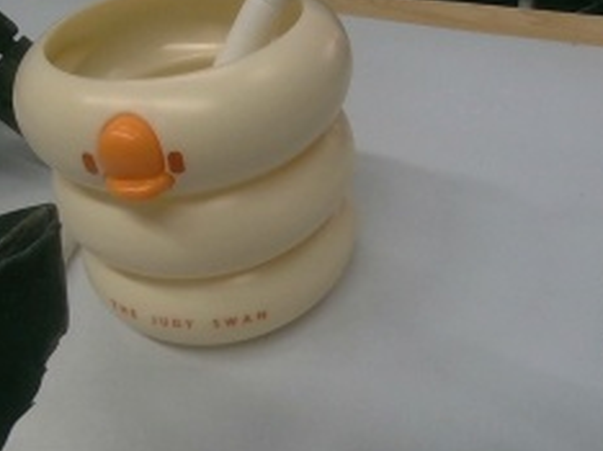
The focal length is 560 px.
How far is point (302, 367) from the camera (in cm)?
18.6
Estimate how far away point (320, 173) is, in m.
0.17
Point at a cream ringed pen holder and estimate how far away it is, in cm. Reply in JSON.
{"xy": [194, 150], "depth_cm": 13.8}
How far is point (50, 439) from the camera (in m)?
0.17
